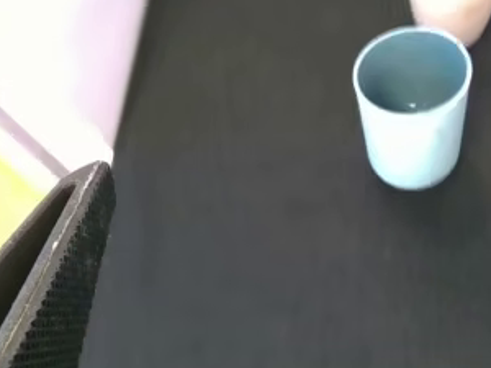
Operator: If an object sitting exactly at the photo's centre swapped places with the light blue cup, which way would that object move, left or right?
Robot: right
Operator: To slide the light blue cup to the nearest side edge of the photo, which way should it move, left or right?
Robot: right
